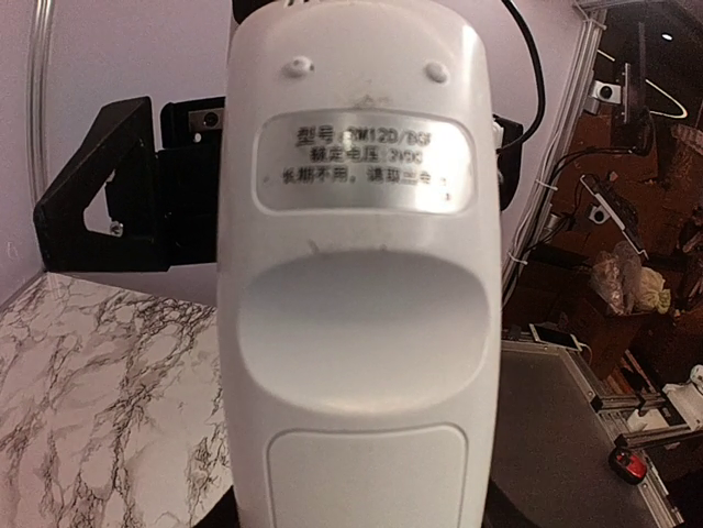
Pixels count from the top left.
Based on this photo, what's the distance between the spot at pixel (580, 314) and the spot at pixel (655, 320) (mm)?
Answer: Approximately 1093mm.
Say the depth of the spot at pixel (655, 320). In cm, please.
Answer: Approximately 217.9cm.
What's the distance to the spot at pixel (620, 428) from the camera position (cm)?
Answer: Approximately 58.3cm.
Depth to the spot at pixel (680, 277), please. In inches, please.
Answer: Approximately 84.1in.
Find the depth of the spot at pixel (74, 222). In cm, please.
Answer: Approximately 6.7cm.
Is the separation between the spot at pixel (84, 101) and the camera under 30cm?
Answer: No.
